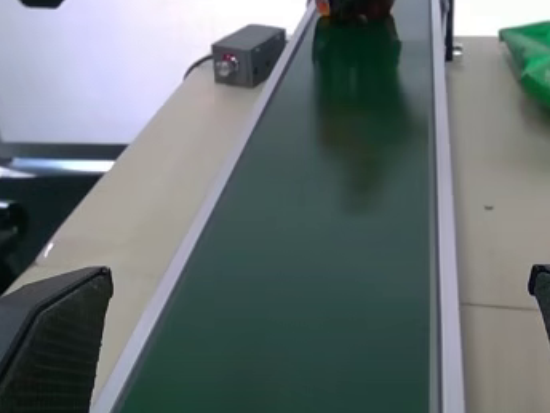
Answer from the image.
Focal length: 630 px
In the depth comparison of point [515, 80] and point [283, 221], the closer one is point [283, 221].
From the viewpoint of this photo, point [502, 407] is 241 mm away.
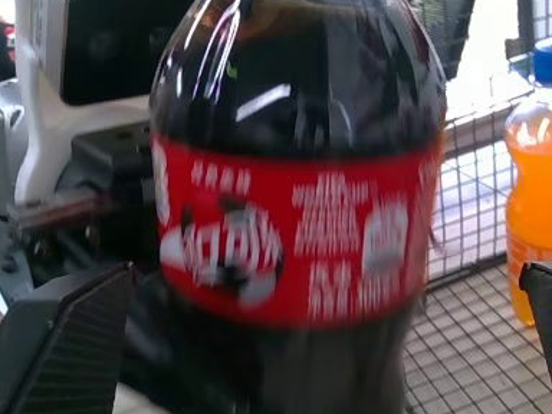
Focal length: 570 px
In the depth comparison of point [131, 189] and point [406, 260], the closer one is point [406, 260].
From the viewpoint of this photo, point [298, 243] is 102 mm away.
